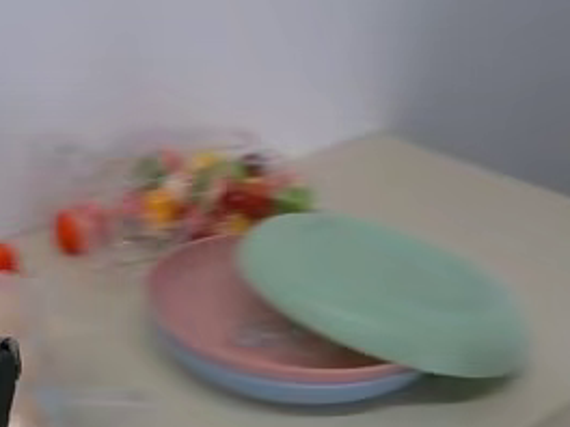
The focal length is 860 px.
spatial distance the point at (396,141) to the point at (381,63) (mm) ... 81
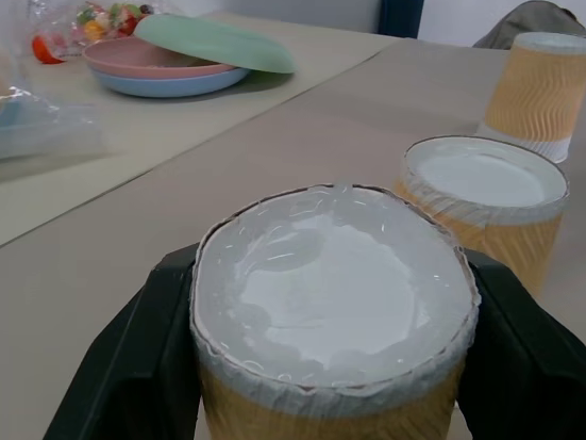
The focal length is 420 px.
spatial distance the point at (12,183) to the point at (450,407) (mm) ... 311
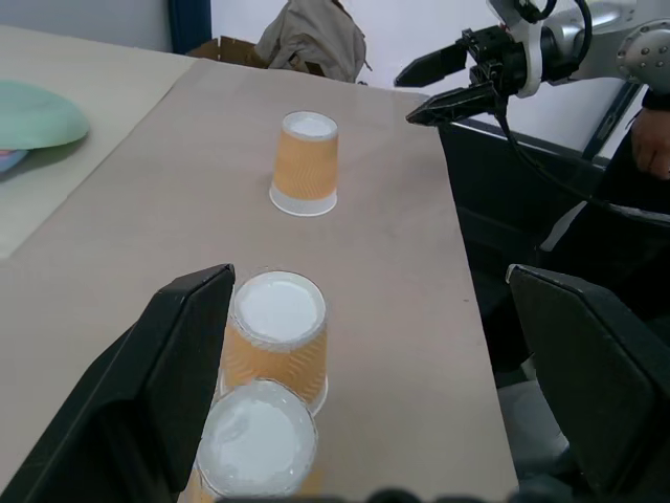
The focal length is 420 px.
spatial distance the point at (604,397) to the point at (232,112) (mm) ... 561
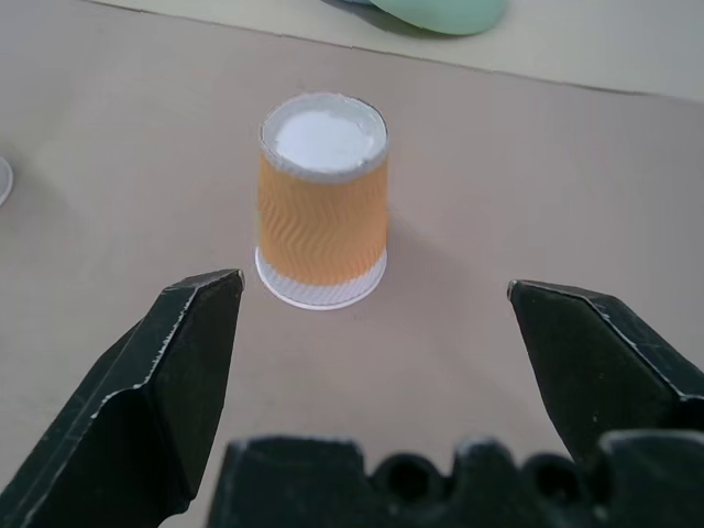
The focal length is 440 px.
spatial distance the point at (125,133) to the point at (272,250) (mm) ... 163
